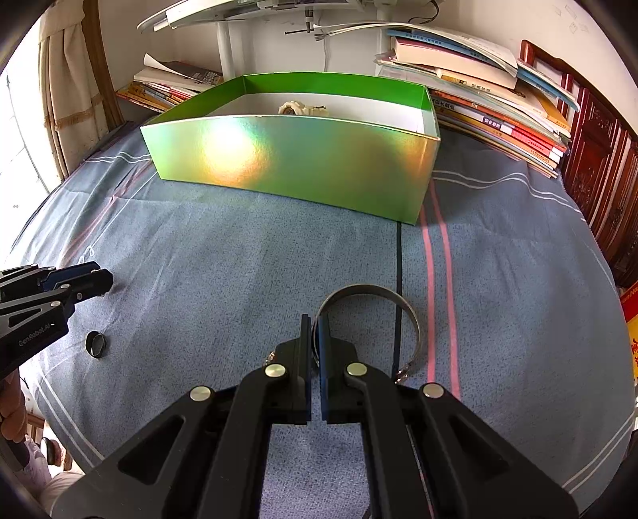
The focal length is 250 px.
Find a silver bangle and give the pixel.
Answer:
[371, 291]

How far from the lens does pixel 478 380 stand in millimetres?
103

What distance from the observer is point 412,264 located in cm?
15.3

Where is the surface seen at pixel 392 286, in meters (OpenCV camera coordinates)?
(0.047, 0.016, 0.145)

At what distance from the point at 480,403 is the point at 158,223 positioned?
27.5 centimetres

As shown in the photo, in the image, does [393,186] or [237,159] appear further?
[237,159]

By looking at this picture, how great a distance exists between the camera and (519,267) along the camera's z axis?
0.147m

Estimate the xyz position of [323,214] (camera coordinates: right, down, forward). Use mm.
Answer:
(6, -35, 186)

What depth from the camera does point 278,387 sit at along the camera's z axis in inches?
2.83

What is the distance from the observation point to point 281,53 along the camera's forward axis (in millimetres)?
423

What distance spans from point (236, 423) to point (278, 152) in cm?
16.5

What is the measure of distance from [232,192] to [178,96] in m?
0.430

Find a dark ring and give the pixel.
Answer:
(96, 344)

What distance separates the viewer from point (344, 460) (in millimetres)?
85

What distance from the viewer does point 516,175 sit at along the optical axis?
201 millimetres

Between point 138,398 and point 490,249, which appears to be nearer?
point 138,398

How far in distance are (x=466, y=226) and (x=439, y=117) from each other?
0.219 m

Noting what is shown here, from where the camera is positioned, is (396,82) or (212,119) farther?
(396,82)

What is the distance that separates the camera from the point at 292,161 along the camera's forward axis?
0.548ft
